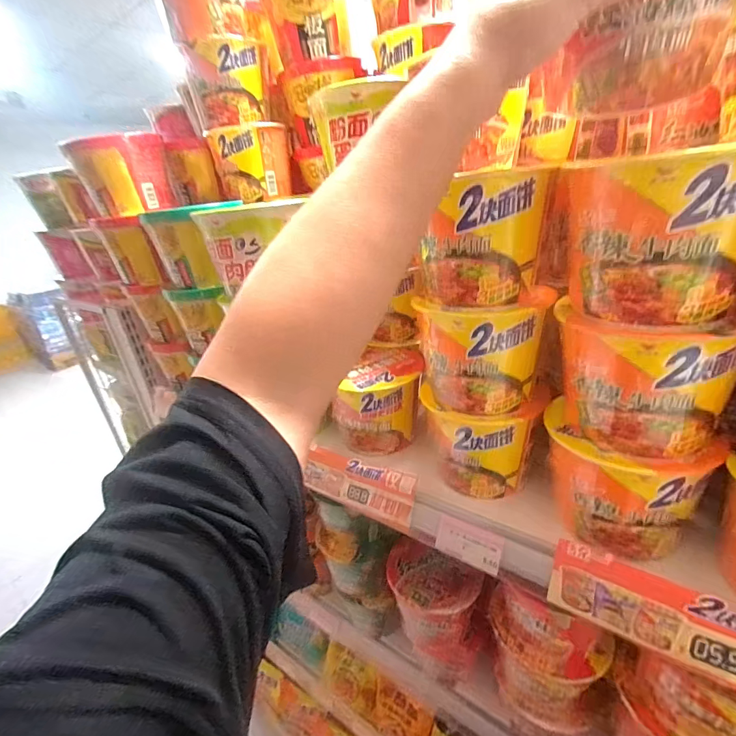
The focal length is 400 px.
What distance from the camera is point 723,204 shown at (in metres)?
0.233

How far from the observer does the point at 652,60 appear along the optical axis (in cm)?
24.9

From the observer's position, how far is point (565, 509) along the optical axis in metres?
0.392

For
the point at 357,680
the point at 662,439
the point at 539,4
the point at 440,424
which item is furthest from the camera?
the point at 357,680

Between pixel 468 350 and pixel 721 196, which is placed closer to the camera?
pixel 721 196

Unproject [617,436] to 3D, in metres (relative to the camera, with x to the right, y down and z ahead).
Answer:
(0.203, 0.055, 0.325)

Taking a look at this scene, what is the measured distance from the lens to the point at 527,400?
0.401 meters

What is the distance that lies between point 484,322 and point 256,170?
0.486 meters

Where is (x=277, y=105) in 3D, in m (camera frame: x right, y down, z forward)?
(-0.157, -0.457, 0.696)

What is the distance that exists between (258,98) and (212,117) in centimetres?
7.8

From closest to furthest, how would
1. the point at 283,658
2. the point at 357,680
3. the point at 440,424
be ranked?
1. the point at 440,424
2. the point at 357,680
3. the point at 283,658

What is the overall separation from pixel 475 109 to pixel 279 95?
1.917 feet

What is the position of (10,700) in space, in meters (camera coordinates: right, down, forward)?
(-0.121, 0.113, 0.136)

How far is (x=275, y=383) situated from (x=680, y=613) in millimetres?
368

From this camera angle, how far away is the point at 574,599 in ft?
1.186

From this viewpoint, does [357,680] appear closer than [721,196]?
No

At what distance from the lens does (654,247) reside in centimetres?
25.5

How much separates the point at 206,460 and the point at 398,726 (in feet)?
2.925

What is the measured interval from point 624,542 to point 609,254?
0.251 meters

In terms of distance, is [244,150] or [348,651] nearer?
[244,150]

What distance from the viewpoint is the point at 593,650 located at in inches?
17.39

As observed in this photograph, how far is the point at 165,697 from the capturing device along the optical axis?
6.33 inches

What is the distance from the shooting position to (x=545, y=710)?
471 millimetres
